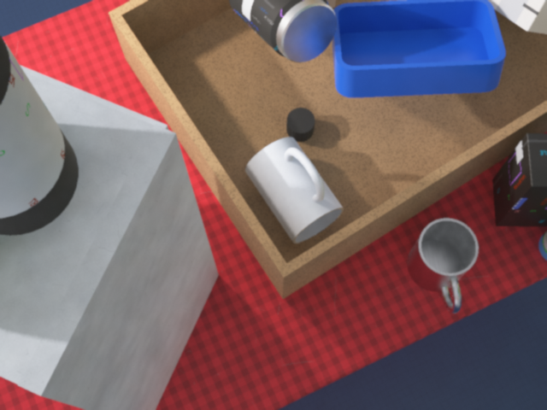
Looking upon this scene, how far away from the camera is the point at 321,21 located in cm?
93.8

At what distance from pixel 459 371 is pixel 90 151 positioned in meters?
1.45

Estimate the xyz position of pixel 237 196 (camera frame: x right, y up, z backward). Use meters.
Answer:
(-0.042, 0.009, -0.920)

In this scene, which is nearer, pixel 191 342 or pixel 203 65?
pixel 191 342

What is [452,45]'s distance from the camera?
1004mm

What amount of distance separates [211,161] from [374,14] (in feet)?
0.93

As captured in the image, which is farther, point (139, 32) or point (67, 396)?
point (139, 32)

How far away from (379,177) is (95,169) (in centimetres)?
54.4

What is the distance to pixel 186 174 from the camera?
2.175ft

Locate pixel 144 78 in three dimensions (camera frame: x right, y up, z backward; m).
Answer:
(-0.168, 0.164, -1.038)

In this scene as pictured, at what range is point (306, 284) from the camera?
1.01 metres

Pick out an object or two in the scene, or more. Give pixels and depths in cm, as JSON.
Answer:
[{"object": "mug", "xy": [444, 255], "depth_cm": 101.6}]

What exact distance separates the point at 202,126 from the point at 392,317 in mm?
353

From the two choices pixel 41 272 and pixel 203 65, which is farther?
pixel 203 65

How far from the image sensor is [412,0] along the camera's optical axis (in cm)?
99.6

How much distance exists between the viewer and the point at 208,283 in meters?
0.96

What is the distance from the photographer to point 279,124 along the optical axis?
1075mm

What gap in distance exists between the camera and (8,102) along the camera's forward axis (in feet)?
1.41
